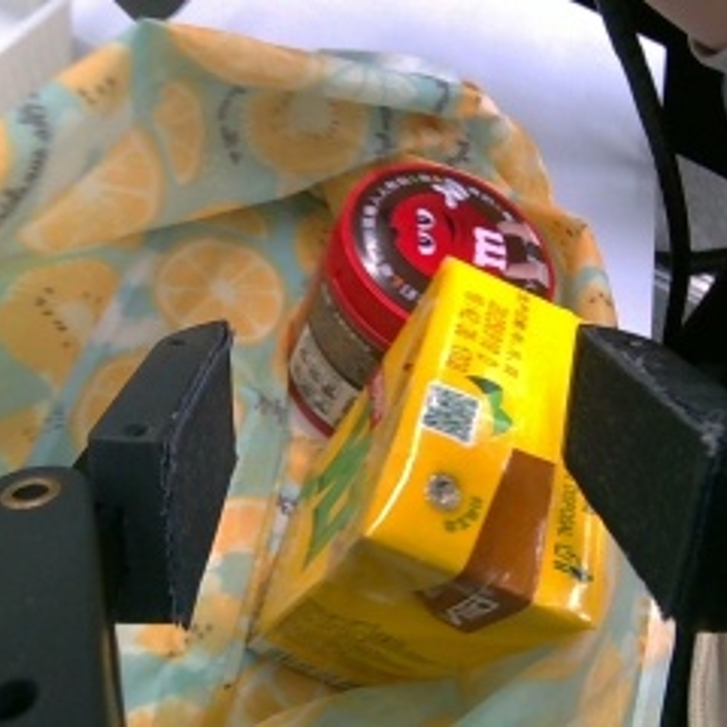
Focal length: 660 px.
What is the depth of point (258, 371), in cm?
23.1
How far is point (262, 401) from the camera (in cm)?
22.5
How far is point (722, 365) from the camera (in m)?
0.420
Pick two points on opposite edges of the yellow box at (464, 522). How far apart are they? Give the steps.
Real size ≈ 8.9 cm
Opposite edges: (397, 678), (559, 306)
Apparent size = √((559 − 397)² + (678 − 306)²) = 406 px
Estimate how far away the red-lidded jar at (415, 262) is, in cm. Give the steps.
Real size ≈ 7.4 cm
Opposite edges: (302, 331), (509, 206)
Apparent size = √((509 − 302)² + (331 − 206)²) = 242 px
Depth = focal length × real size ÷ apparent size = 660 × 7.4 ÷ 242 = 20.2 cm
